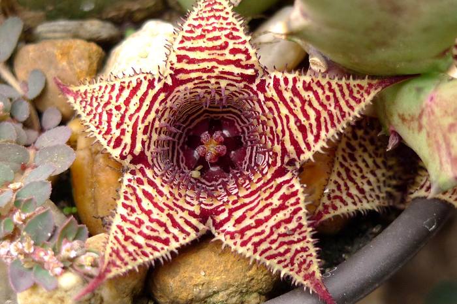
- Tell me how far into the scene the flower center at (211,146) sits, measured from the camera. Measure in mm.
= 117
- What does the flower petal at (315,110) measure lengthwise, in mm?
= 18
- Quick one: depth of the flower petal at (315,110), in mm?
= 100
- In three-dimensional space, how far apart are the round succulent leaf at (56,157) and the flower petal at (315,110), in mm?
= 39
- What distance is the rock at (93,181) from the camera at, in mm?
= 115
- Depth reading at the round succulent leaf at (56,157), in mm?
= 111
